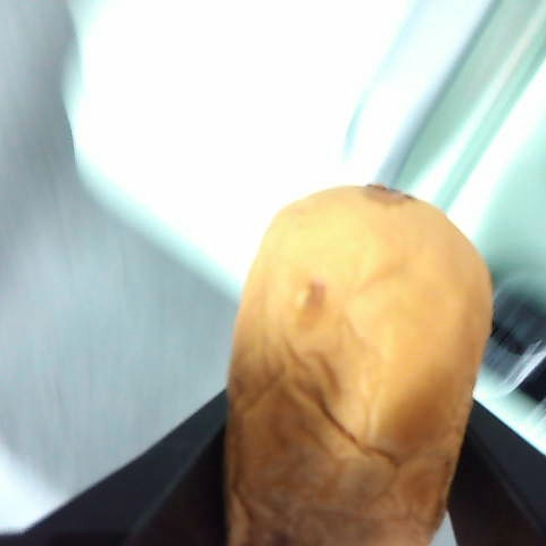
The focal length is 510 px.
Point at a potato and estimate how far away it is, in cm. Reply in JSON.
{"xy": [354, 370], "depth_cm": 7.5}
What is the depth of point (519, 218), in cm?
22.0
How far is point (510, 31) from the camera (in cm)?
19.1
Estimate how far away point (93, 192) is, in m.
0.329
